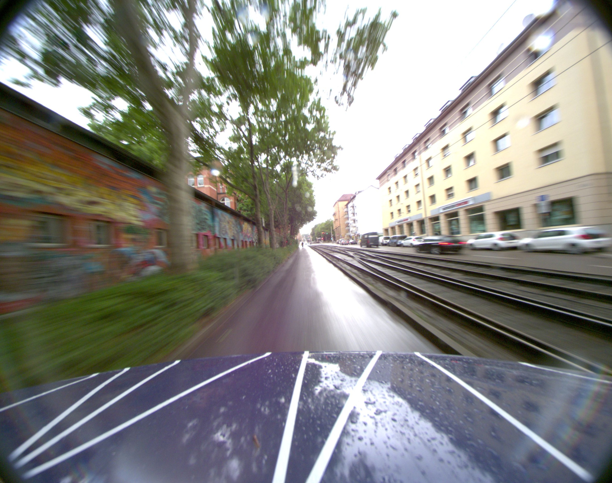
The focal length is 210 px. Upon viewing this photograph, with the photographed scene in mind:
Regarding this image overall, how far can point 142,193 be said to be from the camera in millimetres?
8968

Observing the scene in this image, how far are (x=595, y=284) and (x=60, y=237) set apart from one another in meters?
14.4

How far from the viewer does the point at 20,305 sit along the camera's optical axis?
4922 millimetres

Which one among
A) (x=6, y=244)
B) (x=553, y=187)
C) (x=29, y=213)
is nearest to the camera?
(x=6, y=244)

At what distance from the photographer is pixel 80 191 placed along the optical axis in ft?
21.2

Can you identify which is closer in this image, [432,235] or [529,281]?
[529,281]

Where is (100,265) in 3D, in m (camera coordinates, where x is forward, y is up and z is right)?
(6.87, -0.69, -6.62)

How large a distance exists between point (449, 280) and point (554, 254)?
11153mm

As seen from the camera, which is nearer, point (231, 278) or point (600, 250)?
point (231, 278)

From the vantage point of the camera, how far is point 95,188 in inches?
272

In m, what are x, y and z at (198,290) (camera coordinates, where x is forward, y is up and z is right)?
(4.50, -0.97, -2.28)

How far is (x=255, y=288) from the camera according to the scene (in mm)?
7036

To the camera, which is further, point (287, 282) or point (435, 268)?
point (435, 268)

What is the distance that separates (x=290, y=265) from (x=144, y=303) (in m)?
12.2

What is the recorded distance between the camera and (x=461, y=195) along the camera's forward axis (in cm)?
2593

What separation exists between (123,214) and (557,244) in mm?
21814

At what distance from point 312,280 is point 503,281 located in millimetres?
6380

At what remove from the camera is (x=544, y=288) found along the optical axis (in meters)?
6.09

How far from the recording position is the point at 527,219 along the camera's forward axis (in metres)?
18.5

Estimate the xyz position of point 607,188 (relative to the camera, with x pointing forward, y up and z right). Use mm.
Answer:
(14173, 3684, 19821)

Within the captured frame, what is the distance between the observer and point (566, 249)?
12280 millimetres

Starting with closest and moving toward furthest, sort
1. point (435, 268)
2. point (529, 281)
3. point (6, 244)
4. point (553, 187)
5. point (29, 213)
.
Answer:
point (6, 244), point (29, 213), point (529, 281), point (435, 268), point (553, 187)

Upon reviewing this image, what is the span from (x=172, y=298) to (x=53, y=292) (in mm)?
4293
